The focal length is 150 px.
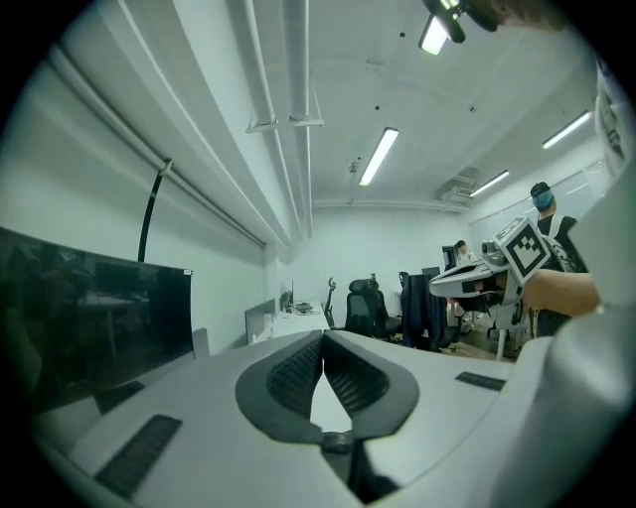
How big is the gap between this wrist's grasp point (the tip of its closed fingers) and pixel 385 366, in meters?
0.058

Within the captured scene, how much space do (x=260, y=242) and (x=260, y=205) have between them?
2.274ft

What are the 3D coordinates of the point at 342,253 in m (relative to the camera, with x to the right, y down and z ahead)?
(0.478, -0.037, 3.259)

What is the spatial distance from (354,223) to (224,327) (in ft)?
10.362

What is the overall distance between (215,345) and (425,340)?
1925 mm

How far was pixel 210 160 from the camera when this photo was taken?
0.666 meters

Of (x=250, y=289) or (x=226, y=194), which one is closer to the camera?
(x=226, y=194)

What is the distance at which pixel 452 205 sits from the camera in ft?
11.242

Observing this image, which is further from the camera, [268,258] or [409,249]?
[409,249]

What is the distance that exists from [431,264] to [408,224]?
47.11 inches

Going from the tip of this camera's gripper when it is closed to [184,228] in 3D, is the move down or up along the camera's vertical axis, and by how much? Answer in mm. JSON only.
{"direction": "up", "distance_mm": 215}

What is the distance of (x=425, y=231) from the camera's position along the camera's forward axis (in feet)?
11.620

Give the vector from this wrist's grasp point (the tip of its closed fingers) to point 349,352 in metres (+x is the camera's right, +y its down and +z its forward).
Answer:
(0.009, 0.003, -0.033)

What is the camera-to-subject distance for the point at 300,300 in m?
2.993

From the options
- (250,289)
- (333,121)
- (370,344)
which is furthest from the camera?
(333,121)

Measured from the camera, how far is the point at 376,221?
3.476 meters

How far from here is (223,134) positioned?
649mm

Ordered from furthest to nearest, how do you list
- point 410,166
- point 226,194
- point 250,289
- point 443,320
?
point 410,166 → point 250,289 → point 443,320 → point 226,194

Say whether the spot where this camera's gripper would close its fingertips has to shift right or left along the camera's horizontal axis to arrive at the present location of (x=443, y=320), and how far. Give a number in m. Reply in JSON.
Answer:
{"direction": "right", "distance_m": 1.193}

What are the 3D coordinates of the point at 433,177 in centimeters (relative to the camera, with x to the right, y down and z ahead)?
(285.3, -197.7, 301.1)

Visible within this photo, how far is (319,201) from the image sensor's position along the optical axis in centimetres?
322.2

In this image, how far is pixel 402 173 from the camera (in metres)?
2.970

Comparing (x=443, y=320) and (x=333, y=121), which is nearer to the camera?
(x=443, y=320)

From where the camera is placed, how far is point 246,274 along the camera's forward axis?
1.606 m

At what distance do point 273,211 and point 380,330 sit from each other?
6.839 ft

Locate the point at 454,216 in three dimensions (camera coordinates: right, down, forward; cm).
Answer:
(421.9, -121.4, 373.3)
